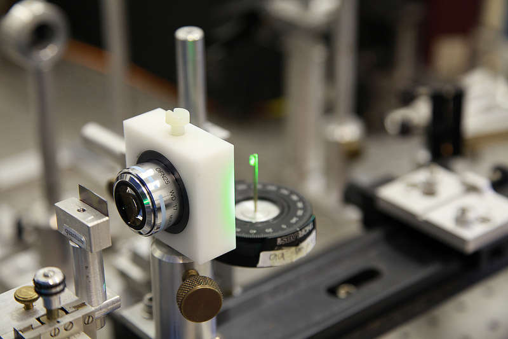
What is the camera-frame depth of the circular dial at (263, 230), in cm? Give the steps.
Edges: (216, 259), (310, 205)
Actual size across the view ≈ 4.3 cm
Size in pixels = √((310 - 216)² + (259 - 205)²) = 108 px
Focal length ≈ 1210 px
Depth = focal length × actual size / size in pixels = 1210 × 4.3 / 108 = 48.2 cm
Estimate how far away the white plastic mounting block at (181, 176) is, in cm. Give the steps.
Edges: (181, 107), (182, 254)
Actual size across the view ≈ 5.4 cm
Size in pixels = √((182 - 181)² + (254 - 107)²) = 147 px
Depth = focal length × actual size / size in pixels = 1210 × 5.4 / 147 = 44.4 cm
